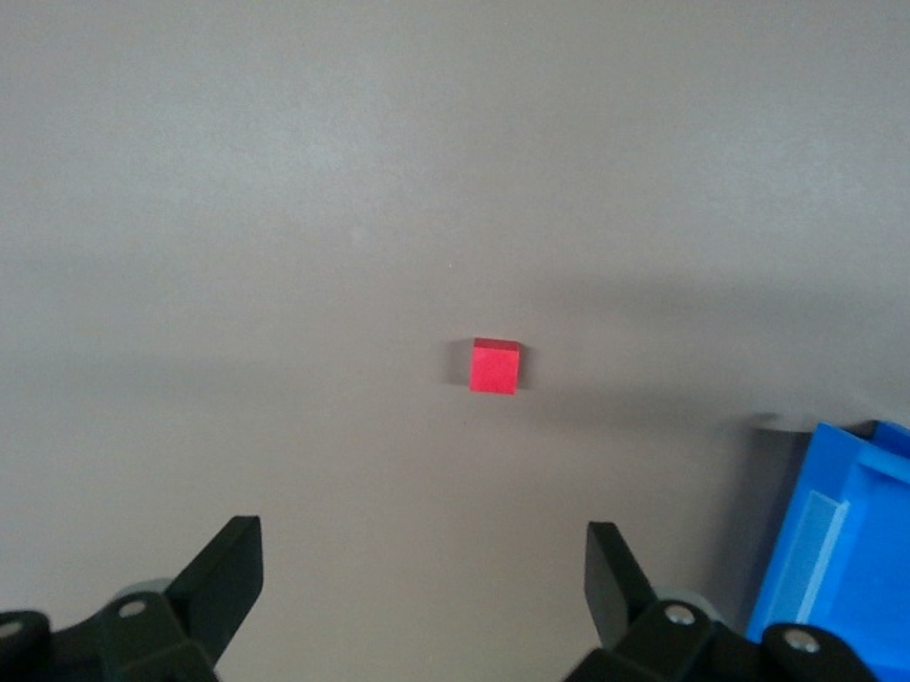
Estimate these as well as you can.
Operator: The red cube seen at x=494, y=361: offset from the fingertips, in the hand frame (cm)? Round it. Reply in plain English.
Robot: The red cube seen at x=494, y=361 is 4 centimetres right, 3 centimetres up and 24 centimetres forward.
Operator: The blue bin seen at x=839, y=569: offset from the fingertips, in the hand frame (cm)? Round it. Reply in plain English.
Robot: The blue bin seen at x=839, y=569 is 28 centimetres right, 12 centimetres down and 22 centimetres forward.
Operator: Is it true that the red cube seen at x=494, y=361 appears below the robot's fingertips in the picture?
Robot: No.
